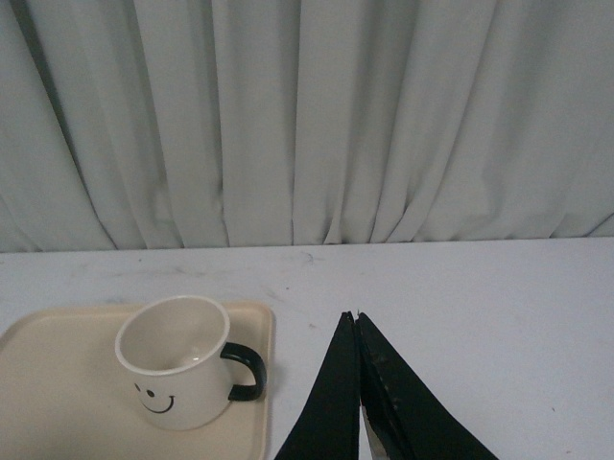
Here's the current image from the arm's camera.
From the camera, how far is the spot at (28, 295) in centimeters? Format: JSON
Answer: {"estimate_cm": 50.3}
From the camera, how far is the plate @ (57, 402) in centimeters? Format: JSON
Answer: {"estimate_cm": 36.4}
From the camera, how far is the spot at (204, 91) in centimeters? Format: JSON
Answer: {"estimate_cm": 43.9}
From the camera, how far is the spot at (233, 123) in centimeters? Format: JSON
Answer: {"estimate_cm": 45.9}
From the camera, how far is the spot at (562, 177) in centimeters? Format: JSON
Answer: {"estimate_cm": 53.1}
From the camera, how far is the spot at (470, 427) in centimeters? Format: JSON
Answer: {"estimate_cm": 34.5}
